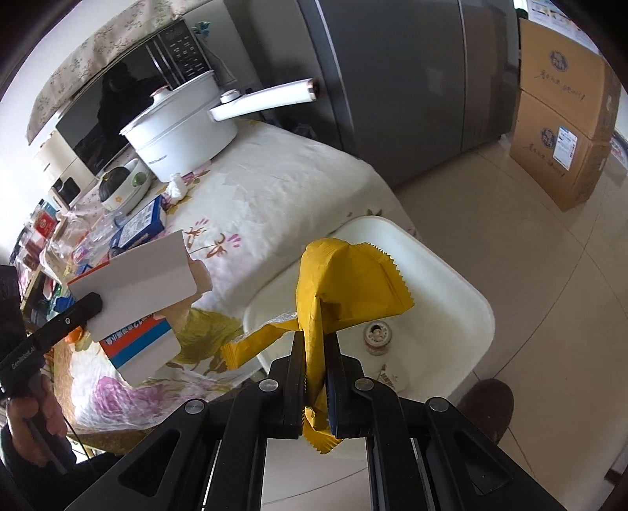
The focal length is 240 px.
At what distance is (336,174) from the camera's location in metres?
0.285

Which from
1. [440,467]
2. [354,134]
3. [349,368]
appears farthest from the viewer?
[354,134]

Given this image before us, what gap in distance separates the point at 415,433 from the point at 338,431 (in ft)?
0.087

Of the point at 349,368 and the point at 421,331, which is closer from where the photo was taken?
the point at 349,368

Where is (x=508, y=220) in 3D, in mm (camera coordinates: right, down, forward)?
(546, -159, 512)

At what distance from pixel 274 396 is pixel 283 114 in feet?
2.987

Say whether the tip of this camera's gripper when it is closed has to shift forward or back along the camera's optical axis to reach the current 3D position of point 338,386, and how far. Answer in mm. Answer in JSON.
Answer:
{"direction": "back", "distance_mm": 53}

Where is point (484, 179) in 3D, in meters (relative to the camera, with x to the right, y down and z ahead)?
(0.547, -0.314, 0.595)

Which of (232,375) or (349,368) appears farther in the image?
(232,375)

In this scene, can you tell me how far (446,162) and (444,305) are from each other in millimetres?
640

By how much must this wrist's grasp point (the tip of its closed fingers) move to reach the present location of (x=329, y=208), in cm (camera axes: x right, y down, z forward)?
(1.4, -11.2, 13.3)

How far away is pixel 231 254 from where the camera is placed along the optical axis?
0.261 meters

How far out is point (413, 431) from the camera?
0.203 ft

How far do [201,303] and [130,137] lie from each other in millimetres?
388

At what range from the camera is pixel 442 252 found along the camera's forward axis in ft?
1.719

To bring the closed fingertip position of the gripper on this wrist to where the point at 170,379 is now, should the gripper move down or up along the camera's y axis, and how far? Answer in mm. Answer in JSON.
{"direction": "down", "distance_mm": 104}

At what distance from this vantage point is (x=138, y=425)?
11.25 inches

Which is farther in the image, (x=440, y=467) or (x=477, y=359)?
(x=477, y=359)

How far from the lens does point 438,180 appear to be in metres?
0.631

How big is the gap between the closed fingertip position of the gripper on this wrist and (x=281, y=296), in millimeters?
173

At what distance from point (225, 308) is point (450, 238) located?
21.13 inches

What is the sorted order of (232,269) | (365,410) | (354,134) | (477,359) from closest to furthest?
(365,410), (477,359), (232,269), (354,134)

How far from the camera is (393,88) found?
371 millimetres

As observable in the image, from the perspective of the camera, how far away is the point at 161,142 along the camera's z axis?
1.073ft

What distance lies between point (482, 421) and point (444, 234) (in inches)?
17.45

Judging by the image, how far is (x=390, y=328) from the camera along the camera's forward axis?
42.7 centimetres

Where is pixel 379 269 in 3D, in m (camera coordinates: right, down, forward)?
(0.029, -0.003, 0.108)
